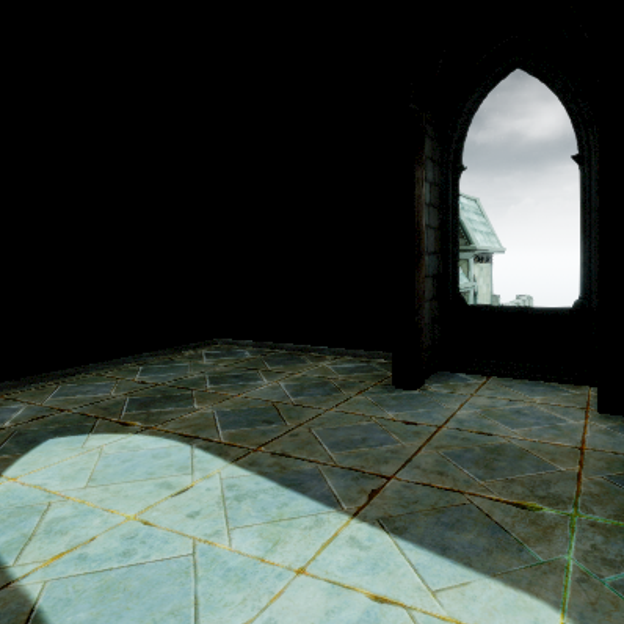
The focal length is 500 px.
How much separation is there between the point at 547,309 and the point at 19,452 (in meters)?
5.79

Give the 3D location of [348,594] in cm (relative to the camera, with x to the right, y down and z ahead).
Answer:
(19, 130, 249)

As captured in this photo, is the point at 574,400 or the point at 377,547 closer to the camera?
the point at 377,547

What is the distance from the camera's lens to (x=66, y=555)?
295cm

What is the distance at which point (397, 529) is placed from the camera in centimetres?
302

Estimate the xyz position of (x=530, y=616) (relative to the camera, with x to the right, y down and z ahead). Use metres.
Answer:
(0.97, 1.32, 2.26)

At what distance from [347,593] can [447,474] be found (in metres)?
1.47

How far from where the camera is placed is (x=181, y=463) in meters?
4.12

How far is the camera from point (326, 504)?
11.0ft

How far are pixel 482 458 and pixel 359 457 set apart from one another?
96 cm

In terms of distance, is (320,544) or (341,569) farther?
(320,544)

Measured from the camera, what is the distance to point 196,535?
10.1 feet

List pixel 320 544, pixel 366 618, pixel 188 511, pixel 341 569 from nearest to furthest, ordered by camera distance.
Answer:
pixel 366 618 → pixel 341 569 → pixel 320 544 → pixel 188 511

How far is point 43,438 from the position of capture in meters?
4.79

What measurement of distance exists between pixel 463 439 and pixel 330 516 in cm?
168

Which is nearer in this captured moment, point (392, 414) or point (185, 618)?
point (185, 618)

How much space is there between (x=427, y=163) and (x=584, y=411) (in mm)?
3447

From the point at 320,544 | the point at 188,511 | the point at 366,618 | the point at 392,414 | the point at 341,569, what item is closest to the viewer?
the point at 366,618

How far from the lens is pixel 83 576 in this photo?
276cm

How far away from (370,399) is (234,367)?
2.52 m

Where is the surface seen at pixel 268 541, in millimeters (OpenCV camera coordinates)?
(-211, 1250, 2974)

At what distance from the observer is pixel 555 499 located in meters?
3.27

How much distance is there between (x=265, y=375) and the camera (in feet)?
22.8
